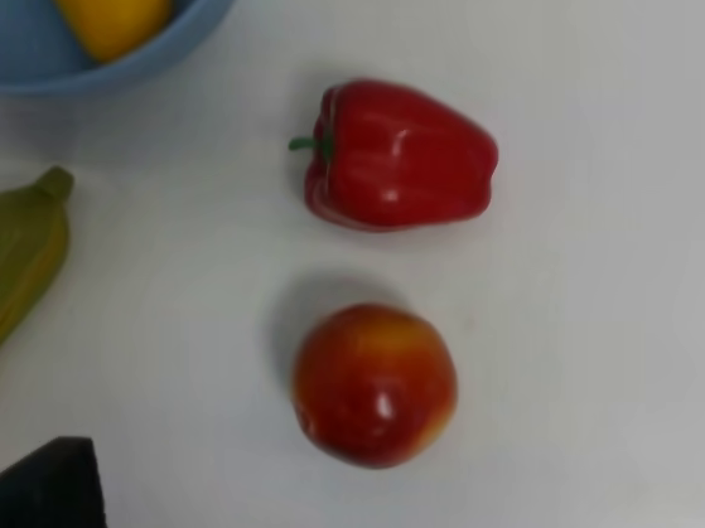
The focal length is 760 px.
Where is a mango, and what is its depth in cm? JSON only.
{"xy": [111, 22], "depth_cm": 34.6}
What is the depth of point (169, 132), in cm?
39.9
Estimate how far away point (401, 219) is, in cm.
34.3
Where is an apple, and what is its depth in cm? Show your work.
Pixel: (375, 384)
Opposite edges: (299, 349), (449, 419)
Apparent span = √((449 - 299)² + (419 - 349)²) = 166 px
Actual span ≈ 7.4 cm
Depth = focal length · actual span / apparent span = 760 · 7.4 / 166 = 33.9 cm
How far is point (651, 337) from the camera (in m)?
0.389
